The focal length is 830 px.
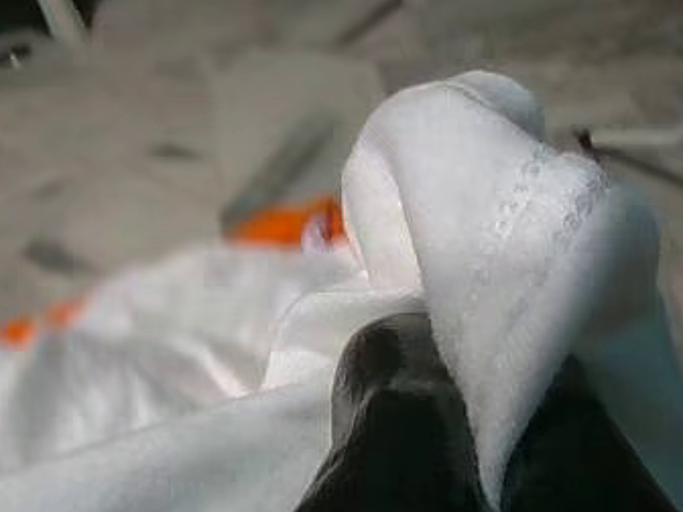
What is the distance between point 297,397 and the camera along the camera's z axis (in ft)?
0.353

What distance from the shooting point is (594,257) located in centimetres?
6.6

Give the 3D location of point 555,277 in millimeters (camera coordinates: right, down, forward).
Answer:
(17, 2, 65)

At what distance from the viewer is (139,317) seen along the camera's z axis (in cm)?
23.6

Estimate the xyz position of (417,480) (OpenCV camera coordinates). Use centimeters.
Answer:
(0.5, 1.6, 5.8)

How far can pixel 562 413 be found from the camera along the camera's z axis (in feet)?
0.203

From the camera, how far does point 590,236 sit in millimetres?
66

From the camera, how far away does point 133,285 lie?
0.253 metres

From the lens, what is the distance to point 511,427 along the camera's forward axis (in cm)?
6.3

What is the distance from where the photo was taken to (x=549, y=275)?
6.5 cm

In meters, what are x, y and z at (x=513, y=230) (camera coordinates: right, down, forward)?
(0.015, -0.002, 0.070)

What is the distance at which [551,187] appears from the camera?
0.229ft
